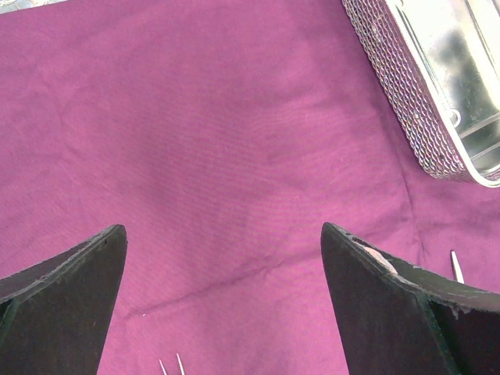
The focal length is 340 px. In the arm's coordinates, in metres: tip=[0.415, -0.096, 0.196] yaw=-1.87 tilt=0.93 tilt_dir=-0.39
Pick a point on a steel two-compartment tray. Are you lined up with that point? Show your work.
Steel two-compartment tray: at (458, 52)
Spot straight below the gripper: (202, 215)
Error right in the picture ≈ 0.273 m
Error up in the picture ≈ 0.170 m
Picture right, in the arm's axes = (cos(yaw), sin(yaw)) = (cos(-1.87), sin(-1.87)) = (-0.295, -0.956)
Picture up, in the arm's axes = (-sin(yaw), cos(yaw)) = (0.956, -0.295)
Move = error right × picture right + error up × picture up = 0.273 × (-0.295, -0.956) + 0.170 × (0.956, -0.295) = (0.082, -0.311) m
Target = tip + move = (0.415, -0.096) + (0.082, -0.311) = (0.497, -0.407) m
Distance to move = √(0.082² + (-0.311)²) = 0.322 m
Lined up (within 0.02 m)? 0.322 ≥ 0.02, so no
